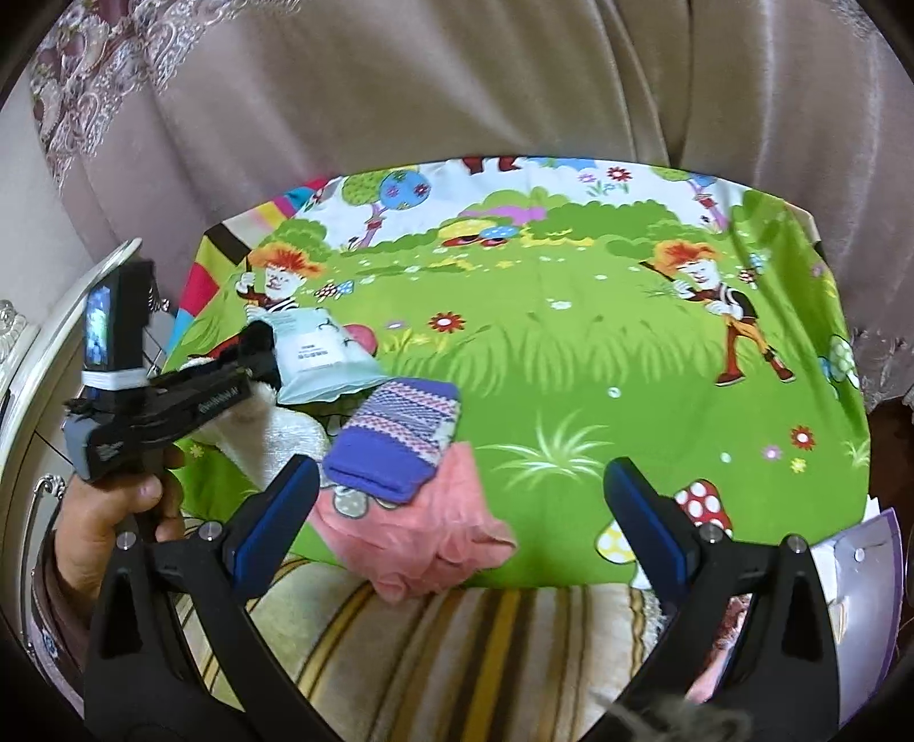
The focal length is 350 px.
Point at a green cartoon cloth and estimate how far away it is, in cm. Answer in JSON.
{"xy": [572, 354], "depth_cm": 32.2}
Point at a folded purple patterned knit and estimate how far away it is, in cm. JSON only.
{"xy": [400, 434], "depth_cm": 23.6}
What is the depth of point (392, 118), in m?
0.489
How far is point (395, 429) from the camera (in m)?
0.238
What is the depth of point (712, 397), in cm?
26.1
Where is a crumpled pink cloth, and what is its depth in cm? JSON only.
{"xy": [423, 531], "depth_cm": 19.3}
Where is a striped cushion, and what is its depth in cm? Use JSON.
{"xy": [435, 645], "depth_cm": 13.7}
